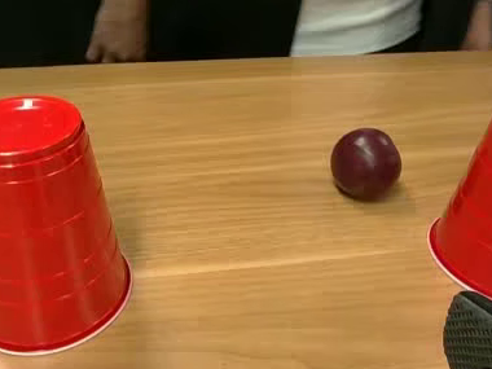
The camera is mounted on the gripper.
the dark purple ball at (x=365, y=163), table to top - 0.048 metres.
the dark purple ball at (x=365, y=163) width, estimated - 0.051 metres.
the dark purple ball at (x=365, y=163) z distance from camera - 0.363 metres.
